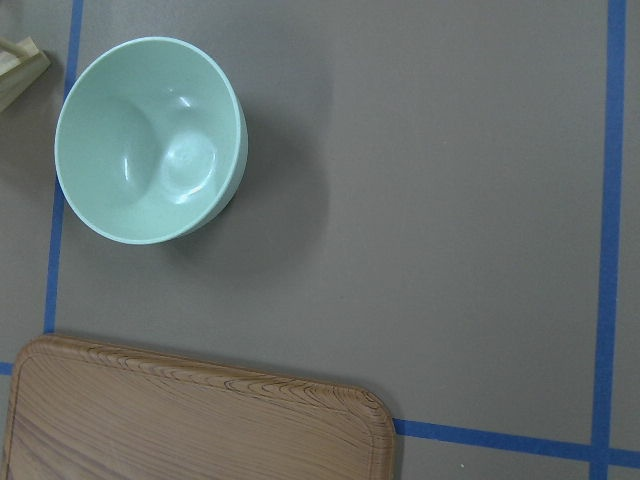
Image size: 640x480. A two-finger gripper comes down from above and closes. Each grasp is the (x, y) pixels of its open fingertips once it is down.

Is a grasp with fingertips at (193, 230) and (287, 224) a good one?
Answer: No

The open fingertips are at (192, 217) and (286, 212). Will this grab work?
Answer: No

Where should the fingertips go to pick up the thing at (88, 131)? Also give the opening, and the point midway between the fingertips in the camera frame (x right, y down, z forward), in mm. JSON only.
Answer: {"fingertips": [[184, 133], [270, 106]], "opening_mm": 65, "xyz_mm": [-64, -84, 317]}

